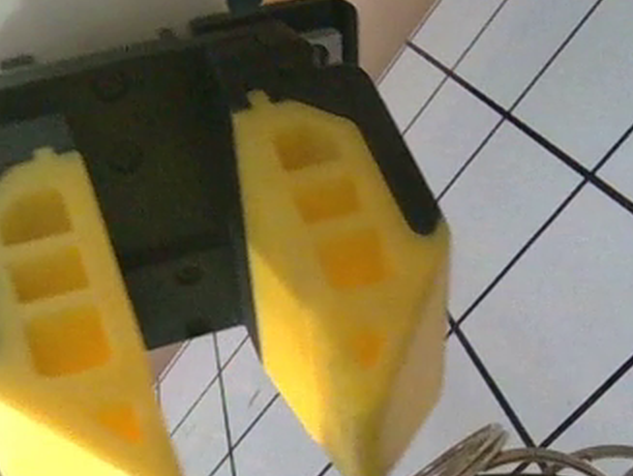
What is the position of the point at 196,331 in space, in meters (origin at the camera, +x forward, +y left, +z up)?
(0.178, 0.028, -0.022)

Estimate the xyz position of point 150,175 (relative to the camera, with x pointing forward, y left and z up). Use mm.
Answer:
(151, 33, 13)

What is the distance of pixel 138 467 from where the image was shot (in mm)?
93

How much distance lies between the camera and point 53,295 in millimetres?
111

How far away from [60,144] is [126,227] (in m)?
0.030

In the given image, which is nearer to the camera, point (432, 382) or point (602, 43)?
point (432, 382)

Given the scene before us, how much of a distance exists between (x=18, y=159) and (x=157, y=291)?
0.049 m

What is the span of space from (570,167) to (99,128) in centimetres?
31.6

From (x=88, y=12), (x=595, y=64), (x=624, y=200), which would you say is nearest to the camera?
(x=88, y=12)

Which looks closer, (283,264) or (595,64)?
(283,264)

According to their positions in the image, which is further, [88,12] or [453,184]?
[453,184]

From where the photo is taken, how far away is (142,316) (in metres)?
0.166

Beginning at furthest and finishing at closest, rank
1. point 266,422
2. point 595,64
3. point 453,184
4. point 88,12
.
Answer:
point 266,422
point 453,184
point 595,64
point 88,12

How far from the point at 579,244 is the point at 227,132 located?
0.912 feet

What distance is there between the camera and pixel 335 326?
10.7 centimetres

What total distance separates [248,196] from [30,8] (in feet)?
0.209

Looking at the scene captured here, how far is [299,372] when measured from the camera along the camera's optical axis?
0.117 m

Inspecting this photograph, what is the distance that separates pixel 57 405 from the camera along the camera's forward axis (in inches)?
3.81

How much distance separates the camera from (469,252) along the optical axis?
44.3cm

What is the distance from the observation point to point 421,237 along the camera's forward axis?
0.390 feet

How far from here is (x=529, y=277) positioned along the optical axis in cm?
39.3

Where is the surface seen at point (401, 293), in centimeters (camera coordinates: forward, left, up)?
(11.2, -1.2, -0.8)

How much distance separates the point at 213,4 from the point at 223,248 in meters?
0.051
